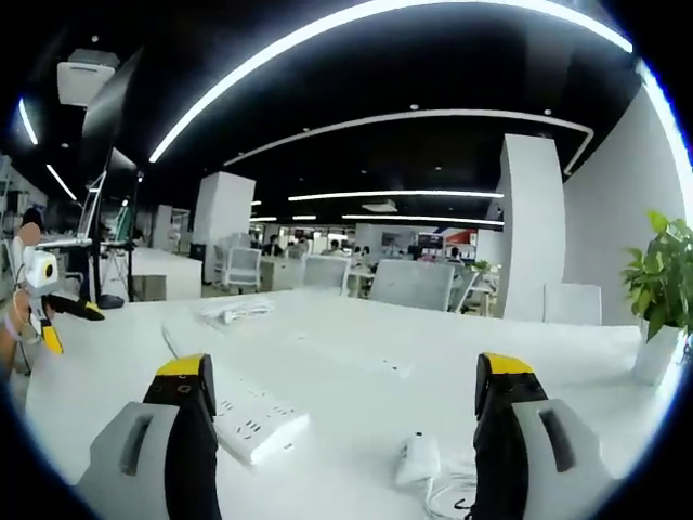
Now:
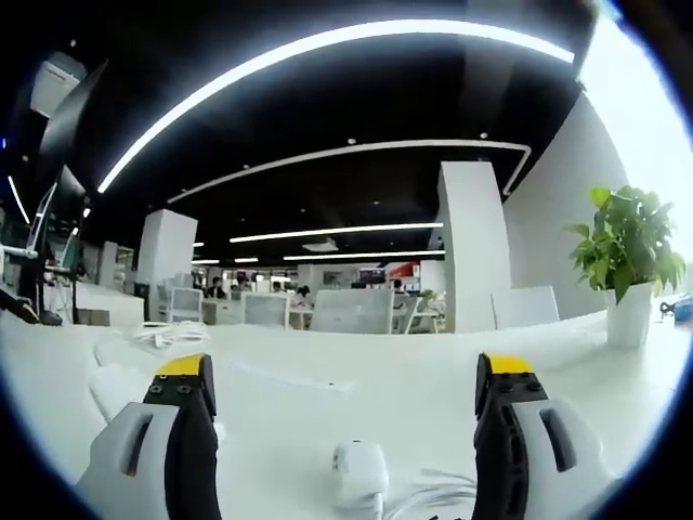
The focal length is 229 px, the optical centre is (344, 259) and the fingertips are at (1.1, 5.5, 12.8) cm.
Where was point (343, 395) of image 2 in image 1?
[404, 382]
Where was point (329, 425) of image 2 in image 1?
[391, 411]
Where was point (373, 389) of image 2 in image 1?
[429, 377]
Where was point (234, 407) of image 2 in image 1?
[301, 387]
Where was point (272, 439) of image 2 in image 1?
[343, 424]
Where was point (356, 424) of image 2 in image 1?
[415, 412]
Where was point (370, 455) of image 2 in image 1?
[430, 448]
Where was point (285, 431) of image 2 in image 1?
[354, 416]
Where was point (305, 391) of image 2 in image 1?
[370, 375]
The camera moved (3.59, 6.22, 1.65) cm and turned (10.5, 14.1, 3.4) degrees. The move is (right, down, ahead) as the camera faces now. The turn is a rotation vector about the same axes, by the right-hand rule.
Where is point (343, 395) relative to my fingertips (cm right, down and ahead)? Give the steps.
Same point in image 1: (404, 382)
Lens distortion: significant, but it mostly cancels in the depth
With the camera's turn undone = (404, 382) rotated by (-10.5, -14.1, -3.4) degrees = (359, 434)
Parallax in y = 434 - 395 = 39 px
Pixels from centre = 434 - 259 = 175 px
Depth = (focal length * move down - pixels from centre * move ahead) / parallax = (229 * 6.22 - 175 * 1.65) / 39 = (1424.38 - 288.75) / 39 = 1135.63 / 39 = 29.1 cm
Right of the camera ≈ -0.2 cm
Down from the camera ≈ 19.8 cm
Offset = (right, down, depth) - fingertips = (-0.2, 19.8, 29.1) - (1.1, 5.5, 12.8) = (-1.3, 14.3, 16.3) cm
Between the fingers? no
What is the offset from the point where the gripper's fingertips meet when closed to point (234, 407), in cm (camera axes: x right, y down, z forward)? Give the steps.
Same point in image 1: (301, 387)
Lens distortion: too large to triangulate
Estimated depth ≈ 22.1 cm
Right of the camera ≈ -14.0 cm
Down from the camera ≈ 18.8 cm
Offset = (right, down, depth) - fingertips = (-14.0, 18.8, 22.1) - (1.1, 5.5, 12.8) = (-15.1, 13.3, 9.3) cm
Between the fingers? no
